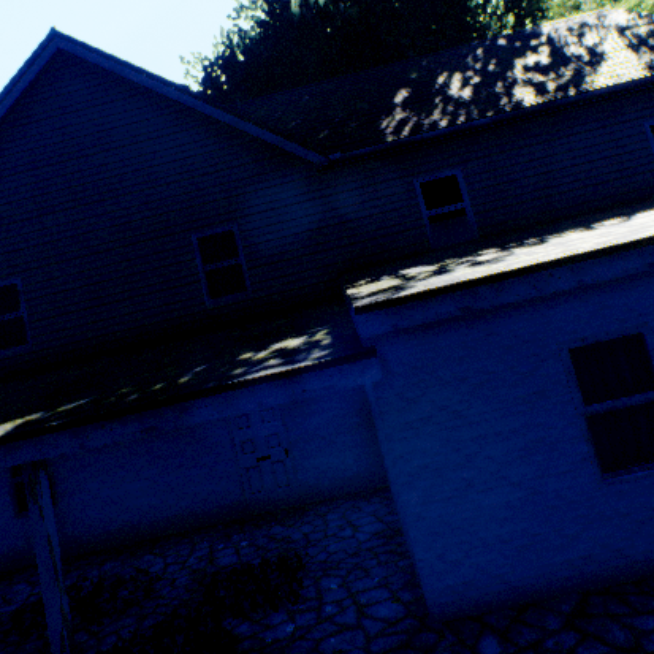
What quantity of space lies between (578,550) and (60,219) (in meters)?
11.2

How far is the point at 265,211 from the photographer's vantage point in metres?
10.9

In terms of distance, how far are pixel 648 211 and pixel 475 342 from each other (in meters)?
4.49

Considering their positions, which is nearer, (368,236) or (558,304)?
(558,304)

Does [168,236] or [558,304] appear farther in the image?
[168,236]

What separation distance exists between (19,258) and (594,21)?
1740 centimetres

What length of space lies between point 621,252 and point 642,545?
3117mm

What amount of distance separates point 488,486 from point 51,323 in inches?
378

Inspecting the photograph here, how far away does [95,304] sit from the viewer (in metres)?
11.0

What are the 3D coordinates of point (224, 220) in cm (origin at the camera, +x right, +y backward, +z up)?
(-228, -1093, 237)

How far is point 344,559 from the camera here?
25.7 feet

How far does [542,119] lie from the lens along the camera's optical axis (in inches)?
423

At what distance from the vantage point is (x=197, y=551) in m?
9.53

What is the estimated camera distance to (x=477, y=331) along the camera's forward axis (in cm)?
579

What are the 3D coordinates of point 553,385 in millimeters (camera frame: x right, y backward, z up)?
(2483, -5767, -613)

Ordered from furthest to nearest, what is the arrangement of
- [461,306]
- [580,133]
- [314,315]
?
[580,133], [314,315], [461,306]

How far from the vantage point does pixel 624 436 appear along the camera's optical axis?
605cm

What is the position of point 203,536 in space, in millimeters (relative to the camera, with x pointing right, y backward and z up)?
(-2439, -10313, -4037)

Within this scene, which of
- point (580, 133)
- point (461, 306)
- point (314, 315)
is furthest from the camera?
point (580, 133)

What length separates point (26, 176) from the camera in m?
11.1

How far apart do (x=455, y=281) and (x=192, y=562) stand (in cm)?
676

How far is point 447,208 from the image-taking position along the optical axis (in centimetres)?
1078
